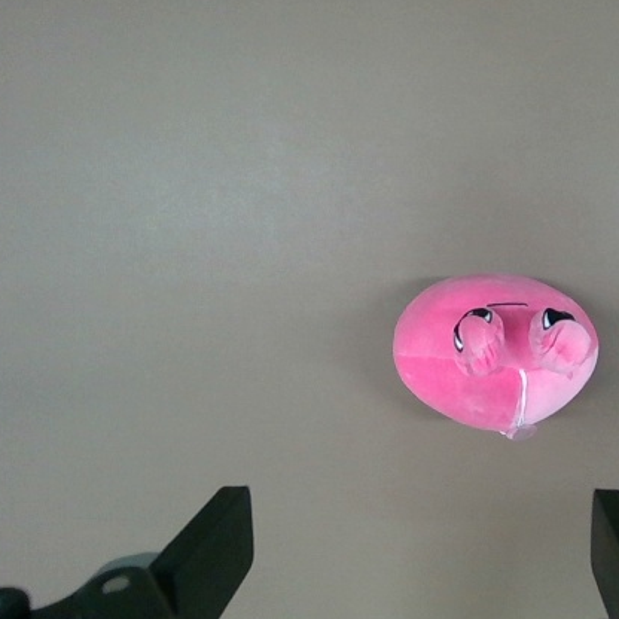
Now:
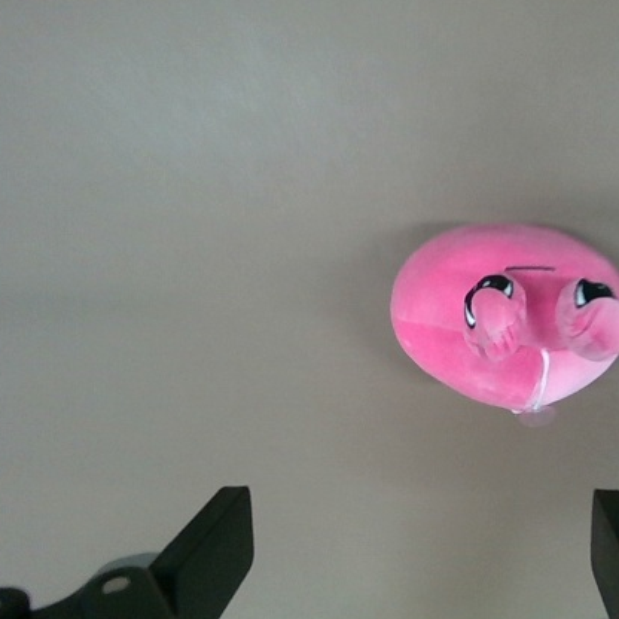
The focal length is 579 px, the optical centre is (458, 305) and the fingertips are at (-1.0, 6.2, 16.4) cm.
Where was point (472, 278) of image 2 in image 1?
[459, 314]
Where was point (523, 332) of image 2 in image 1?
[502, 352]
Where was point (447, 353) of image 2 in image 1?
[441, 380]
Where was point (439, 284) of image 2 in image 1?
[433, 322]
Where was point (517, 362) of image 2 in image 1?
[500, 382]
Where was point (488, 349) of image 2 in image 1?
[474, 365]
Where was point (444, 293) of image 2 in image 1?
[437, 329]
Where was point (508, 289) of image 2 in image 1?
[487, 316]
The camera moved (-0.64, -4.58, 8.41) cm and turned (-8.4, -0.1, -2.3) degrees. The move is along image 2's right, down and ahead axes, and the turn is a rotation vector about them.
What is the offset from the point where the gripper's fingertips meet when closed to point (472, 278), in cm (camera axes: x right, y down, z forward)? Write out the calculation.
In image 1: (459, 314)
Lens distortion: small
Corrected for the turn = (459, 314) rotated by (8.4, 0.1, 2.3) degrees = (461, 229)
Shift in y = 229 - 278 = -49 px
Pixels from centre = 229 - 305 = -76 px
Depth = (focal length · move down - pixels from centre · move ahead) / shift = (579 · (-4.58) - (-76) · 8.41) / (-49) = (-2651.82 - (-639.16)) / (-49) = -2012.66 / (-49) = 41.1 cm
Right of the camera = (x - centre x) · depth / focal length = (472 - 458) · 41.1 / 579 = 1.0 cm
Down from the camera = (y - centre y) · depth / focal length = (278 - 305) · 41.1 / 579 = -1.9 cm
Offset = (right, down, depth) - fingertips = (1.0, -1.9, 41.1) - (-1.0, 6.2, 16.4) = (2.0, -8.1, 24.7) cm
If I closed now, would that point be between the fingertips? no
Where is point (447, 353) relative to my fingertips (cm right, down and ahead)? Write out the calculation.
In image 1: (441, 380)
Lens distortion: small
Corrected for the turn = (441, 380) rotated by (8.4, 0.1, 2.3) degrees = (441, 294)
Shift in y = 294 - 353 = -59 px
Pixels from centre = 294 - 305 = -11 px
Depth = (focal length · move down - pixels from centre · move ahead) / shift = (579 · (-4.58) - (-11) · 8.41) / (-59) = (-2651.82 - (-92.51)) / (-59) = -2559.31 / (-59) = 43.4 cm
Right of the camera = (x - centre x) · depth / focal length = (447 - 458) · 43.4 / 579 = -0.8 cm
Down from the camera = (y - centre y) · depth / focal length = (353 - 305) · 43.4 / 579 = 3.6 cm
Offset = (right, down, depth) - fingertips = (-0.8, 3.6, 43.4) - (-1.0, 6.2, 16.4) = (0.2, -2.6, 27.0) cm
If I closed now, would that point be between the fingertips? no
